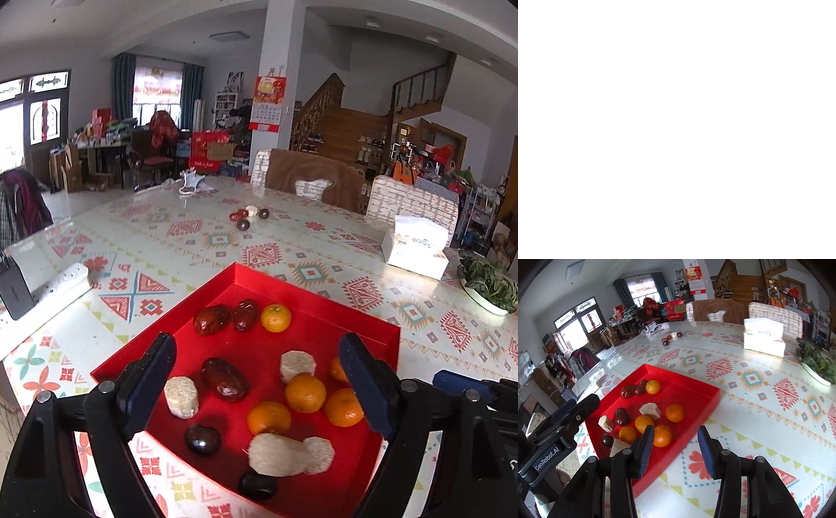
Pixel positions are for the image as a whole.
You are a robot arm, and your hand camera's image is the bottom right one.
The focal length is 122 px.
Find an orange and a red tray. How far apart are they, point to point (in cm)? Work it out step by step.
Orange: at (662, 436), depth ≈ 17.5 cm
Red tray: at (683, 378), depth ≈ 25.7 cm
Gap across the image ≈ 10.4 cm
Depth gap = 25.7 - 17.5 = 8.2 cm
Distance = sqrt(gap across the image^2 + depth gap^2) = sqrt(10.4^2 + 8.2^2) = 13.2 cm
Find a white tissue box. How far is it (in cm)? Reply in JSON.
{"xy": [763, 338], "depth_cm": 26.0}
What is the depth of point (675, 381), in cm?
28.7
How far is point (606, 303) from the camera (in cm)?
336.1
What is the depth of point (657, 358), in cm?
41.3
